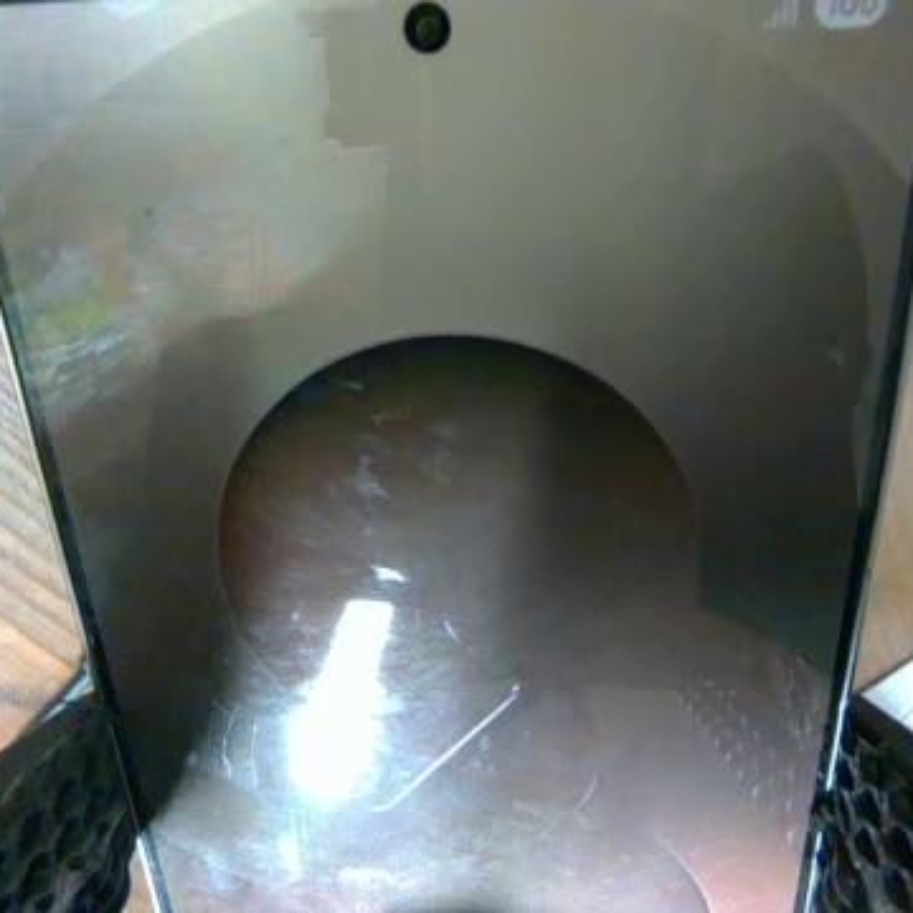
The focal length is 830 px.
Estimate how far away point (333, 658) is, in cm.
8.8
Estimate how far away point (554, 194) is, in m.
0.069
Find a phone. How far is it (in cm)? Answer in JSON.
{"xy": [455, 257], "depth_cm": 7.1}
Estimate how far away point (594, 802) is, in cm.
9.5
